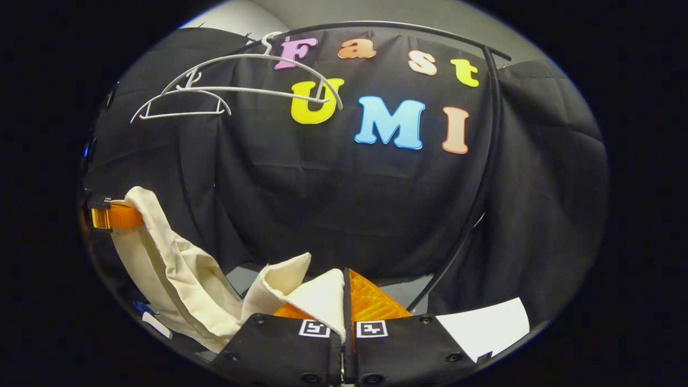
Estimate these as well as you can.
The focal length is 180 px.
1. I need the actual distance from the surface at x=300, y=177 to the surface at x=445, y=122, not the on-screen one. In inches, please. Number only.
35.1
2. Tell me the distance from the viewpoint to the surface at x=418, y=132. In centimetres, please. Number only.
84.7
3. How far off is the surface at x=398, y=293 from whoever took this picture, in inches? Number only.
43.2
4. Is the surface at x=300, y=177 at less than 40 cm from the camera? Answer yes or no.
no
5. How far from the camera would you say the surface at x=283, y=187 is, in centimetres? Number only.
99.0
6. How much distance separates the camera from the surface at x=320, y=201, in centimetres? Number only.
101.7
